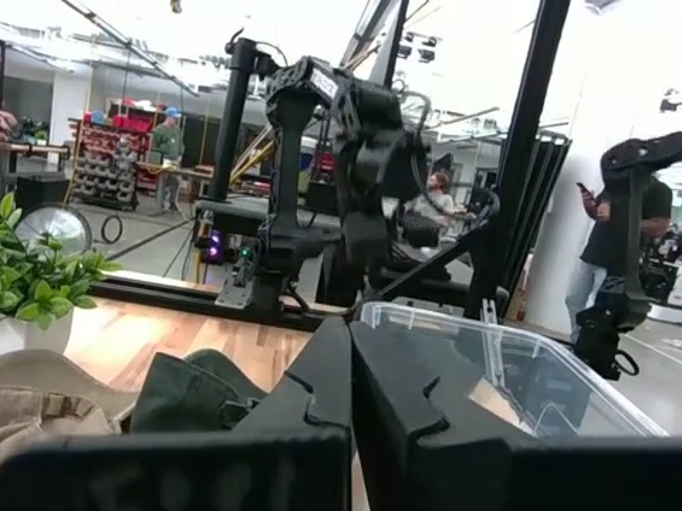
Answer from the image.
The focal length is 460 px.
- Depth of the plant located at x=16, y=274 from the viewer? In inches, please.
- Close to 17.6 in.
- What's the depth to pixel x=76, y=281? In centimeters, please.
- Somewhere near 48.5 cm.
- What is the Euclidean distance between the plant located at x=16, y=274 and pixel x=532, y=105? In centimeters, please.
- The distance is about 70.0 cm.
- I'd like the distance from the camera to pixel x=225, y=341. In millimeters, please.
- Depth: 705 mm.
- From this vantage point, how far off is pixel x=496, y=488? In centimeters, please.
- It's about 4.2 cm away.
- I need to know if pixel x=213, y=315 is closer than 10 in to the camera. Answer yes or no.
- no
